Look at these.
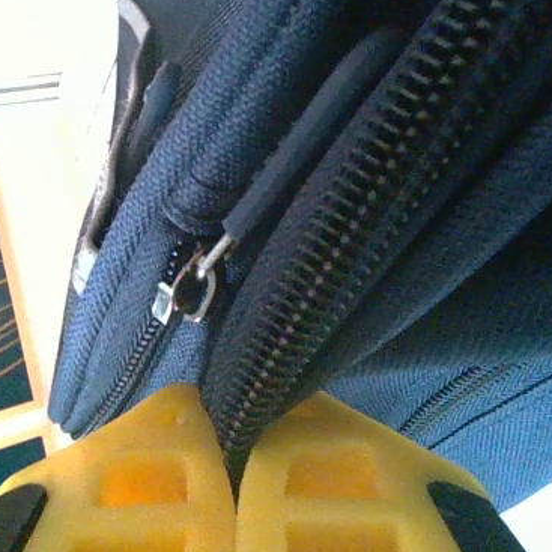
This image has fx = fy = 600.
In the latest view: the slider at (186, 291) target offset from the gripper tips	Left by 0.6 centimetres / up by 2.7 centimetres / back by 0.3 centimetres.
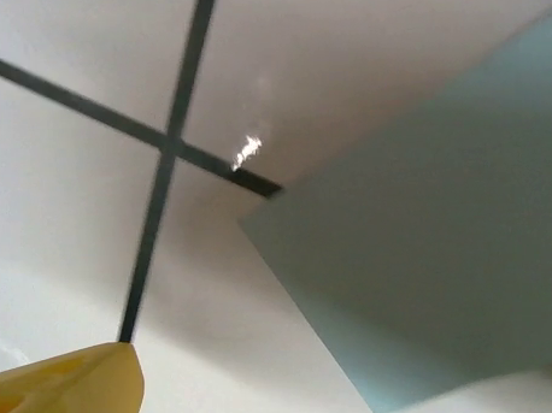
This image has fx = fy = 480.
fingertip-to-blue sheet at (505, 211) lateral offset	Right by 2.6 centimetres.
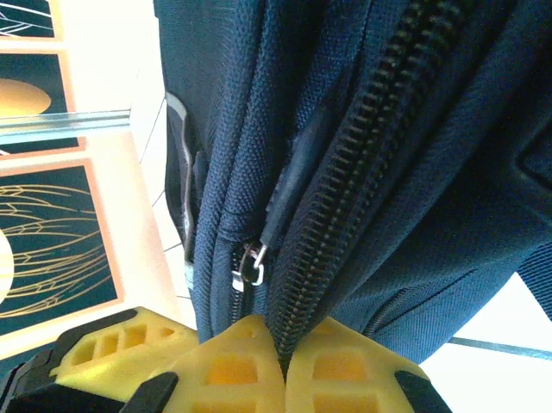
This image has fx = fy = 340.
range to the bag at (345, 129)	5.6 centimetres.
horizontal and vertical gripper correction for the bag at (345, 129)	Right by 0.9 centimetres / up by 5.9 centimetres.
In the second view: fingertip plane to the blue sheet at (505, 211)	0.7 centimetres.
